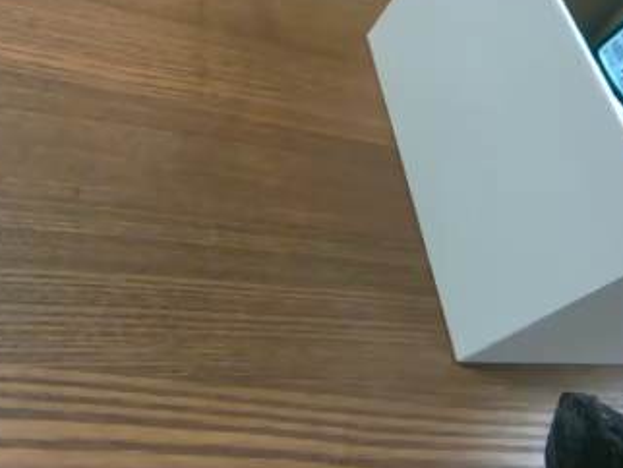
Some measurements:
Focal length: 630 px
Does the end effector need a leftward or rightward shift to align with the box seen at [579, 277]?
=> Right
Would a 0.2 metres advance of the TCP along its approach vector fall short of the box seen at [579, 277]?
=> No
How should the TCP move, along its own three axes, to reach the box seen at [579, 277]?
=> 0.103 metres right, 0.036 metres down and 0.095 metres forward
